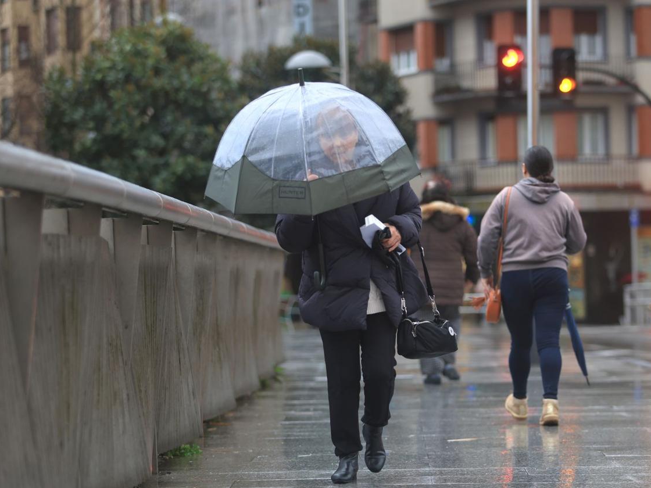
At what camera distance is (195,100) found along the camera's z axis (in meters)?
31.9

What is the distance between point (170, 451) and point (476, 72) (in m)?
34.6

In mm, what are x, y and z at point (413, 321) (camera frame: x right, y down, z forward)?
(440, 388, 6397)

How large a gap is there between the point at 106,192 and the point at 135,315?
43.3 inches

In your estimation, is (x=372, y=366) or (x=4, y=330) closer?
(x=4, y=330)

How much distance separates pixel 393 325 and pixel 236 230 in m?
3.10

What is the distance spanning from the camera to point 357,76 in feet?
134

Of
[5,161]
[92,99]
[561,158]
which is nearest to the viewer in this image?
[5,161]

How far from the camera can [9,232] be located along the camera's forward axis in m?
4.35

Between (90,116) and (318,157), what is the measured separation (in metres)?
26.3

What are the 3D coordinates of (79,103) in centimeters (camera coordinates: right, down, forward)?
(-617, -352, 3208)

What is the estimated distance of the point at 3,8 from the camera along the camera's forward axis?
39.1 metres

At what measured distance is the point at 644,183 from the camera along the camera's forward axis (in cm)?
4007

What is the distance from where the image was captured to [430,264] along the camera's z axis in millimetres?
12310

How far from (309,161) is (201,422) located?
7.26 feet

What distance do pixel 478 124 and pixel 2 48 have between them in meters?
18.0

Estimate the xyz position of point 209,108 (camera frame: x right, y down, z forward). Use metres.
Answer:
(-2.93, -3.42, 32.35)

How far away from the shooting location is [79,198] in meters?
4.78

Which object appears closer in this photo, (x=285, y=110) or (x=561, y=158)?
(x=285, y=110)

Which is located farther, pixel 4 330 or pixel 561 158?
pixel 561 158

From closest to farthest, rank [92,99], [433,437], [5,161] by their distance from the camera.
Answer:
1. [5,161]
2. [433,437]
3. [92,99]

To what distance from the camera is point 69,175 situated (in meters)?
4.56

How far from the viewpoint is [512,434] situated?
800 cm
